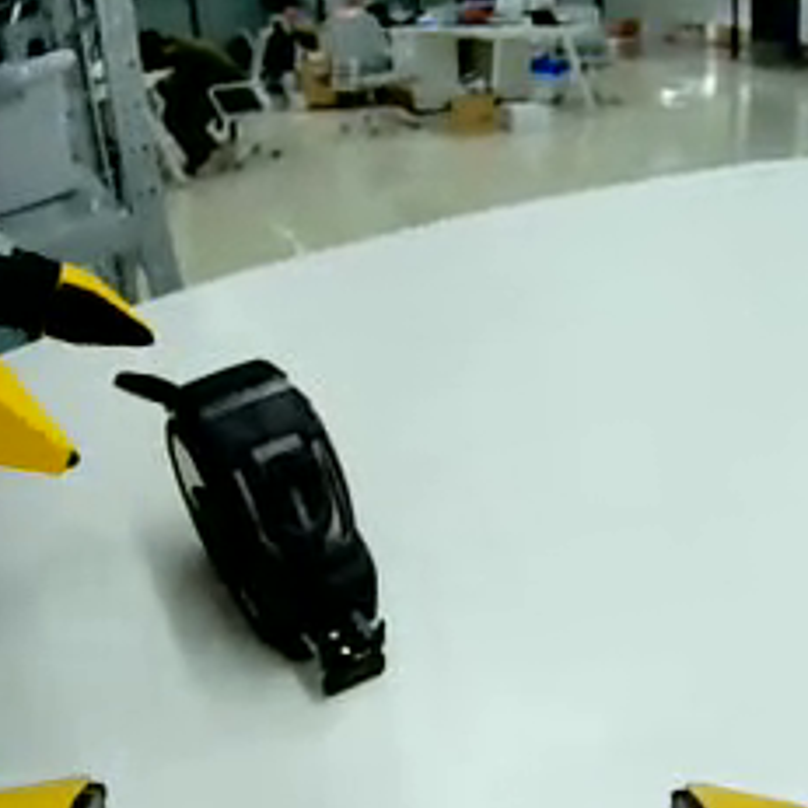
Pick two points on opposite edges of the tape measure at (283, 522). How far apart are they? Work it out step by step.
Physical size ~ 12.1 cm
Opposite edges: (205, 376), (366, 678)
Size in the image = sqrt((366 - 205)**2 + (678 - 376)**2) = 342 px
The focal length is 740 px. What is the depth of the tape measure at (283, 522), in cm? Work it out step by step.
Depth = focal length * physical size / size in the image = 740 * 12.1 / 342 = 26.2 cm
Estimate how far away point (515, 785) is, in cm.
20.1
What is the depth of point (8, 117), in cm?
108.5
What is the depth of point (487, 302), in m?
0.496
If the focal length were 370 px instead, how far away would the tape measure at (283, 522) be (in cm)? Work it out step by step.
Depth = focal length * physical size / size in the image = 370 * 12.1 / 342 = 13.1 cm
